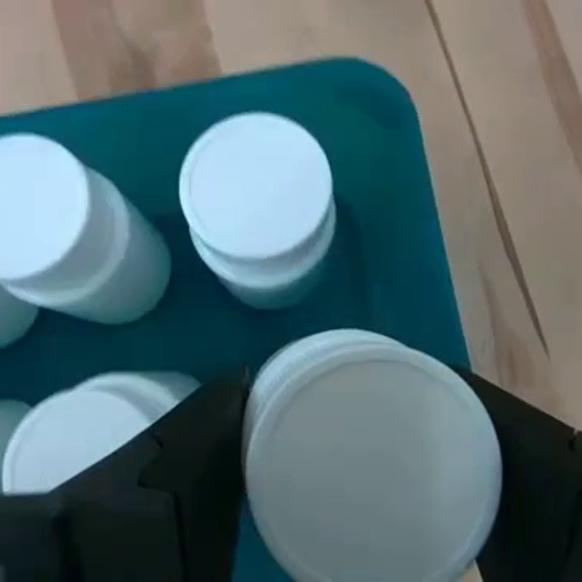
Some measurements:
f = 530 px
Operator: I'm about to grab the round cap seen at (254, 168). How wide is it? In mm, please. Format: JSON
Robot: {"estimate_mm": 36}
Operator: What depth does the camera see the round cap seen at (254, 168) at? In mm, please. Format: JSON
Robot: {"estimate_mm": 126}
